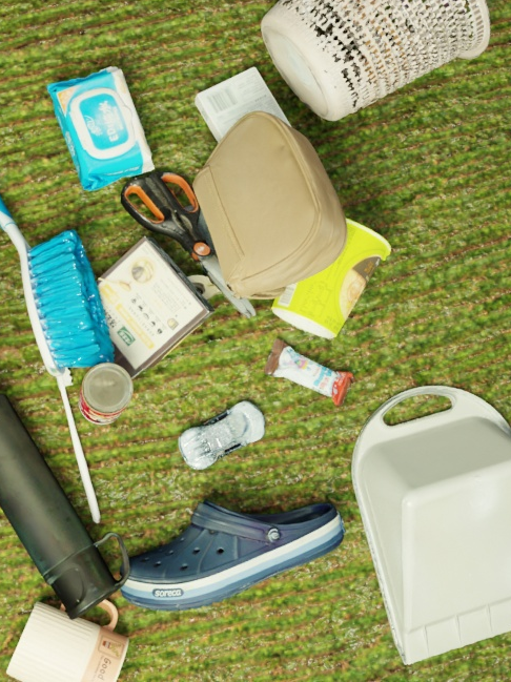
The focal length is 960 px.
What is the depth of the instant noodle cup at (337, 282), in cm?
110.7
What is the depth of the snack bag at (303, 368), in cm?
111.7
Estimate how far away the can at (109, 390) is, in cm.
103.8
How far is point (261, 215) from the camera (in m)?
1.008
